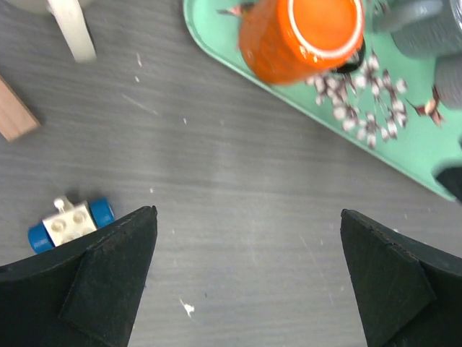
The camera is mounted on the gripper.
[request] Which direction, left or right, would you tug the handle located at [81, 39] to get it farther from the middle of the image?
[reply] left
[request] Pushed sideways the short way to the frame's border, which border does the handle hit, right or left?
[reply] left
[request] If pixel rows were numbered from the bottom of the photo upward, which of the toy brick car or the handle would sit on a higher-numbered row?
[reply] the handle
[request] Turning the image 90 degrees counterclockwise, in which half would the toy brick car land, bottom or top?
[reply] bottom
